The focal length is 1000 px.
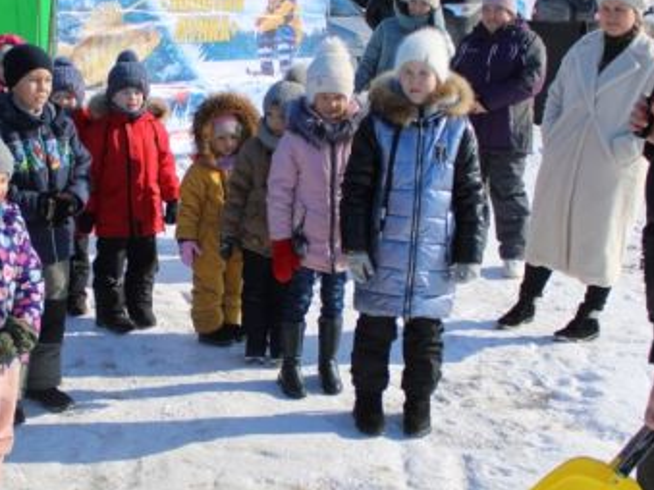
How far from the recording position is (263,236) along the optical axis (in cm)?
482

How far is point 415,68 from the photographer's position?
402 centimetres

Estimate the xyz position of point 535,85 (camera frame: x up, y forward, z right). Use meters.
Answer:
(0.95, 6.08, 1.23)

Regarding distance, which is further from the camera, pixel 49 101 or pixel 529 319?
pixel 529 319

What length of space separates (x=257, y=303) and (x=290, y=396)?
563 mm

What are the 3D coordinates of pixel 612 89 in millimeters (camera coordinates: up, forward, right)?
(758, 5025, 1384)

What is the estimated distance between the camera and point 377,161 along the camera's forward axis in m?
4.10

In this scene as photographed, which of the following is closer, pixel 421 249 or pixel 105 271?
pixel 421 249

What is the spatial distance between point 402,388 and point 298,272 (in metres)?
0.70

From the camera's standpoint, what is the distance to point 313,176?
14.5 ft

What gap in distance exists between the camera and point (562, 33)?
1320 cm

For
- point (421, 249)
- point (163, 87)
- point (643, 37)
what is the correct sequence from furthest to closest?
point (163, 87)
point (643, 37)
point (421, 249)

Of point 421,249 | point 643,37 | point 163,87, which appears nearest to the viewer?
point 421,249

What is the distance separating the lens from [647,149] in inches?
137

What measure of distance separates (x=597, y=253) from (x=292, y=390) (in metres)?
1.75

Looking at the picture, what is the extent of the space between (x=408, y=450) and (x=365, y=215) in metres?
0.99

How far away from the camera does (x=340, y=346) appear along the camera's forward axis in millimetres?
5281

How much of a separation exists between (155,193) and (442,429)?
1932 millimetres

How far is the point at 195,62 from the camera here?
8116 mm

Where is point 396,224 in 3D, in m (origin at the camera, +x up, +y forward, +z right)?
(0.08, 4.11, 0.28)

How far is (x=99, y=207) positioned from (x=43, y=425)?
1.34 m

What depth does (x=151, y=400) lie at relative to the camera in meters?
4.54

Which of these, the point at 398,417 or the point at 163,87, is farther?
the point at 163,87
